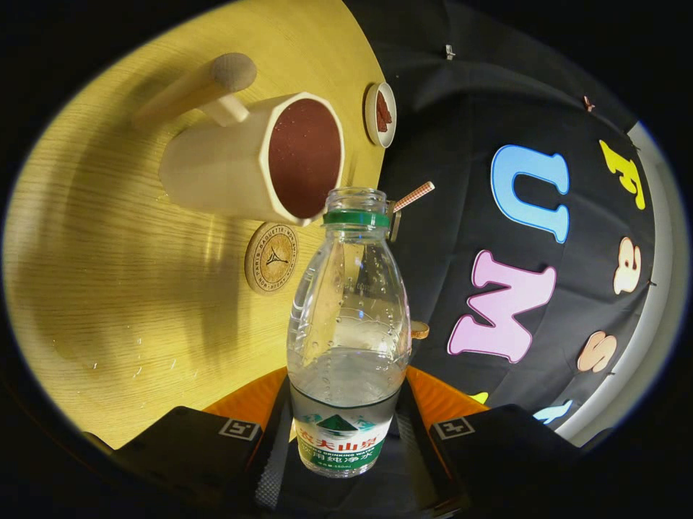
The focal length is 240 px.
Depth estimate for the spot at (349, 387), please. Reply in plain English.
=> 8.9cm.
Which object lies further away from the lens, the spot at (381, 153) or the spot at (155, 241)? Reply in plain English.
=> The spot at (381, 153), by depth.
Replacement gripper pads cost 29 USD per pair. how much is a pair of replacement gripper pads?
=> A pair of replacement gripper pads costs 29 USD.
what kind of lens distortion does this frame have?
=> strong fisheye with dark corners
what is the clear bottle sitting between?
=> the gripper's two fingers
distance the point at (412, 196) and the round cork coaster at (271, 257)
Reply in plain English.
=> Roughly 25.0cm in a straight line.
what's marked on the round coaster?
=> a tower design ringed by lettering
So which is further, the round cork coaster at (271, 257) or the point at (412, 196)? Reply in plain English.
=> Probably the point at (412, 196).
